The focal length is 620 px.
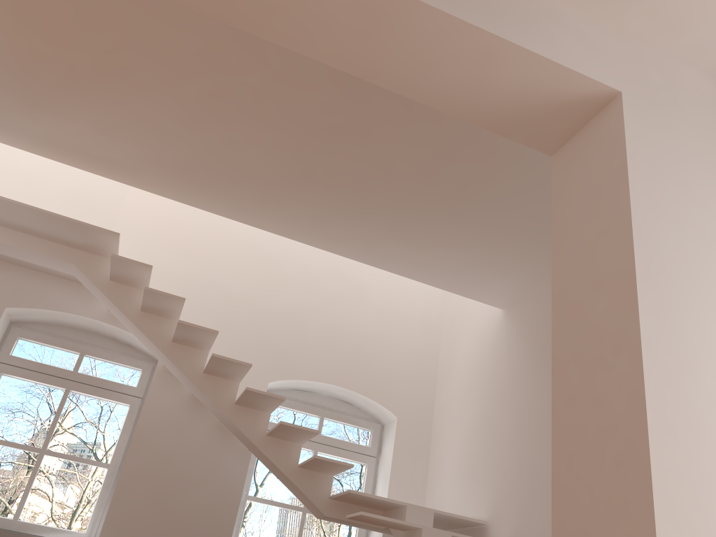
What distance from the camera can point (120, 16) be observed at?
3.30 metres

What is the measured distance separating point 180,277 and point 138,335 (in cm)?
101

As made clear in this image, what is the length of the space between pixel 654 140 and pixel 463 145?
50.3 inches

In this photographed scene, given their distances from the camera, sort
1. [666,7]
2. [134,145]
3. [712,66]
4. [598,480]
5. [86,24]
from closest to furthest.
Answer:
[598,480] → [666,7] → [712,66] → [86,24] → [134,145]

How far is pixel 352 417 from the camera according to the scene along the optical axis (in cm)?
619

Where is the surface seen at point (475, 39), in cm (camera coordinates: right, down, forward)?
(49, -96, 260)

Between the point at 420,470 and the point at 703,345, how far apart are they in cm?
403

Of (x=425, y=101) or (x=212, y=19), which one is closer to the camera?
(x=425, y=101)

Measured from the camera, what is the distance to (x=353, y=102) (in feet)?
11.7

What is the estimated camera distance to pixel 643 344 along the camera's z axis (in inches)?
83.7

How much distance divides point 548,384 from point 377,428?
2.24m

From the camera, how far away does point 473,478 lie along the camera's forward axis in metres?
5.06

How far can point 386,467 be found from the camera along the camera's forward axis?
19.3 feet

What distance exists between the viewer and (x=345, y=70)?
286 centimetres

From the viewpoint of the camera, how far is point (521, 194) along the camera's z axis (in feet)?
13.3

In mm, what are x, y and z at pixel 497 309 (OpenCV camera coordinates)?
(1255, 368, 5579)

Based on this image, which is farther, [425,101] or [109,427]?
[109,427]

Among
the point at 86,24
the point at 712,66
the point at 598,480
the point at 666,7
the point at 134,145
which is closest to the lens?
the point at 598,480

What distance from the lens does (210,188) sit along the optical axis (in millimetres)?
4554

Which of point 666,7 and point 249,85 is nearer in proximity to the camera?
point 666,7

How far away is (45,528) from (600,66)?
5.08 meters

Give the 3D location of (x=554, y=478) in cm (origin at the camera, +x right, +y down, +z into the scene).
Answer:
(74, 79, 234)

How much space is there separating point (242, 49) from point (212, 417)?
326 centimetres
